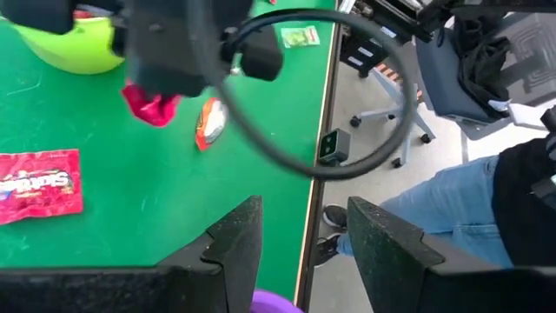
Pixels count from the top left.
Horizontal and vertical move so the jaws point at the lime-green bowl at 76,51?
[A] 23 cm right / 6 cm up
[B] 23 cm left / 6 cm up
[C] 23 cm left / 6 cm down
[D] 23 cm right / 6 cm down
-> B
The distance from the gripper fingertips to the red packet at 39,174 is what?
[A] 32 cm
[B] 151 cm
[C] 70 cm
[D] 329 cm
-> A
tcp to the lime-green bowl along the approach axis, how far
[A] 44 cm
[B] 22 cm
[C] 11 cm
-> B
